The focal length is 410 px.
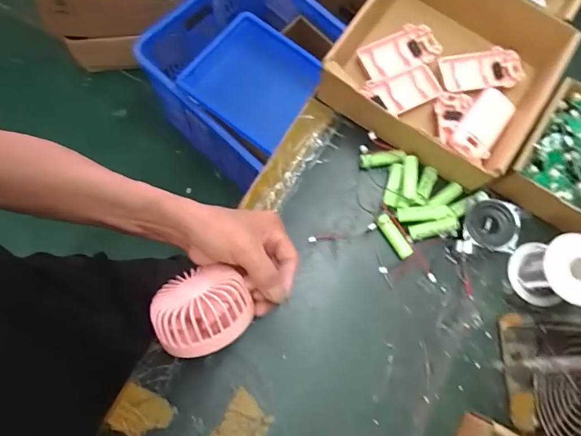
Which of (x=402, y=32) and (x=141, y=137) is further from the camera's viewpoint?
(x=141, y=137)

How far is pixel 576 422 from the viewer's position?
0.353m

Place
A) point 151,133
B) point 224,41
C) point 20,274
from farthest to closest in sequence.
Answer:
point 151,133 > point 224,41 > point 20,274

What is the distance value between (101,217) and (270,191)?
171 mm

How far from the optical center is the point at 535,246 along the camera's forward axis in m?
0.430

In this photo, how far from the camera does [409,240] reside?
42.8 cm

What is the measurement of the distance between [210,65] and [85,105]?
514 mm

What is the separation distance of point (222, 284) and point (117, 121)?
0.965 metres

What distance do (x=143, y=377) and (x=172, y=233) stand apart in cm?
14.5

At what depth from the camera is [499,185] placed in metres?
0.436

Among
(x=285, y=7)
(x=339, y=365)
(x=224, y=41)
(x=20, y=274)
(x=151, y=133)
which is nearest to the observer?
(x=339, y=365)

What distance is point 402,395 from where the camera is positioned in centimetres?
40.1

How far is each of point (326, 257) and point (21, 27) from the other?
4.185 feet

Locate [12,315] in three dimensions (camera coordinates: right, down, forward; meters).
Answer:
(-0.301, 0.106, 0.437)

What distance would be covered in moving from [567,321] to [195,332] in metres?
0.353

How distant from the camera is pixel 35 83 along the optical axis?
119.8cm

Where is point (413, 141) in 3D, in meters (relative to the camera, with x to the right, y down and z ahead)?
(0.128, -0.080, 0.423)

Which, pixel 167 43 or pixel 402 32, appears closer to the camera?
pixel 402 32

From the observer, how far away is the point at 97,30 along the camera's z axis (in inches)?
40.67

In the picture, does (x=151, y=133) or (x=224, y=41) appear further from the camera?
(x=151, y=133)

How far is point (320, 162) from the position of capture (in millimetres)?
456

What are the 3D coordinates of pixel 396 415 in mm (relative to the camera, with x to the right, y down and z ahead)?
(103, 192, 396)

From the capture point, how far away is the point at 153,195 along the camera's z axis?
0.377m
